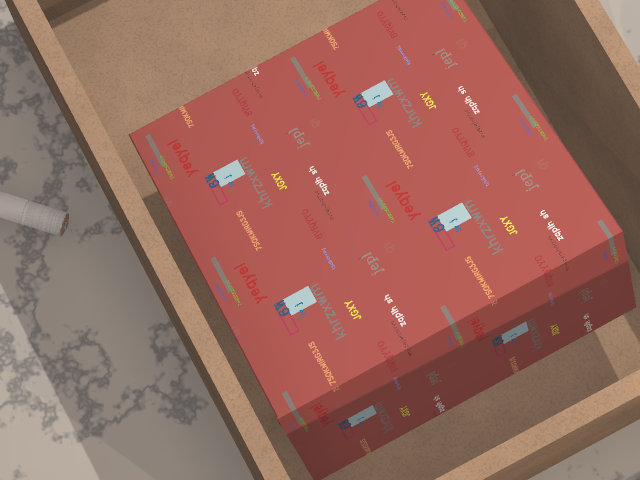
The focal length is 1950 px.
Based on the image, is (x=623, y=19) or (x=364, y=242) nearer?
(x=364, y=242)

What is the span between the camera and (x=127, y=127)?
44.84 inches

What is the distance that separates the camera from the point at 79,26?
1.15 metres

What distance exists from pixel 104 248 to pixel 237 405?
0.736 ft

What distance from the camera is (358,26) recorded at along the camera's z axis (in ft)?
3.46

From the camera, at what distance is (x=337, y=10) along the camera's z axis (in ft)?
3.79

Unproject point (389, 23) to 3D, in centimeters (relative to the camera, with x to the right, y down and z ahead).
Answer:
(3.7, -11.7, 105.1)

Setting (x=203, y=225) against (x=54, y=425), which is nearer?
(x=203, y=225)

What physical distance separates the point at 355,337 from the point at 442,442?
0.15 meters

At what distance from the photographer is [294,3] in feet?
3.80

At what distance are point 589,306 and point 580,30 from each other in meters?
0.14

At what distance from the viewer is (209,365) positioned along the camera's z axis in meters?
0.94

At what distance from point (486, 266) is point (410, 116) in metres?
0.10

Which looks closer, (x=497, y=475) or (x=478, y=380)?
(x=497, y=475)

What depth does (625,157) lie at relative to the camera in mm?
1030

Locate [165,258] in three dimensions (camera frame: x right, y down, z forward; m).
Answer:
(-0.075, 0.009, 0.948)

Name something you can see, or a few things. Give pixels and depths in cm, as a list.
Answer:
- battery (33, 214): 111.5 cm

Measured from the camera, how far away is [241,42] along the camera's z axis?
1.15m
